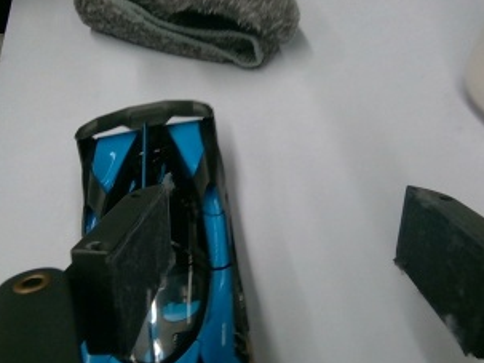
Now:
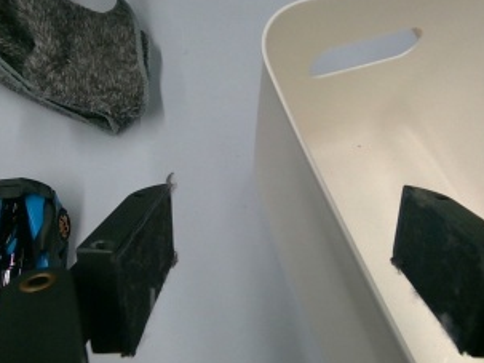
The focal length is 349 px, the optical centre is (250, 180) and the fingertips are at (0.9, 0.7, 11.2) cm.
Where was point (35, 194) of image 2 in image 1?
[185, 120]
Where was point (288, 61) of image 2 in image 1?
out of view
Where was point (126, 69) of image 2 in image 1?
out of view
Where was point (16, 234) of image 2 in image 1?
[167, 168]
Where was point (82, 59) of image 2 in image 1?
out of view
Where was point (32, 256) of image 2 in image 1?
[197, 193]
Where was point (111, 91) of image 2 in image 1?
out of view
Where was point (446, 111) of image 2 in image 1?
out of view
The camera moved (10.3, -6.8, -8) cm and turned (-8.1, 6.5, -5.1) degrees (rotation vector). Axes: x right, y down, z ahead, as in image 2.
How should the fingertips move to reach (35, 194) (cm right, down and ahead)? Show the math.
In image 1: (185, 120)
Lens distortion: small
Without the rotation = (185, 120) rotated by (8.1, -6.5, 5.1) degrees = (148, 57)
Shift in y = 57 − 194 = -137 px
Pixels from centre = 57 − 180 = -123 px
Depth = (focal length × move down − pixels from centre × move ahead) / shift = (349 × (-6.8) − (-123) × (-8)) / (-137) = (-2373.2 − 984) / (-137) = -3357.2 / (-137) = 24.5 cm
Right of the camera = (x − centre x) × depth / focal length = (35 − 250) × 24.5 / 349 = -15.1 cm
Down from the camera = (y − centre y) × depth / focal length = (194 − 180) × 24.5 / 349 = 1.0 cm
Offset = (right, down, depth) − fingertips = (-15.1, 1.0, 24.5) − (0.9, 0.7, 11.2) = (-16.0, 0.3, 13.3) cm
Between the fingers? no
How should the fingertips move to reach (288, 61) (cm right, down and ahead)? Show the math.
In image 1: out of view, so can't triangulate
Estimated depth ≈ 21.9 cm
Right of the camera = (x − centre x) × depth / focal length = (288 − 250) × 21.9 / 349 = 2.4 cm
Down from the camera = (y − centre y) × depth / focal length = (61 − 180) × 21.9 / 349 = -7.5 cm
Offset = (right, down, depth) − fingertips = (2.4, -7.5, 21.9) − (0.9, 0.7, 11.2) = (1.5, -8.2, 10.7) cm
Between the fingers? no
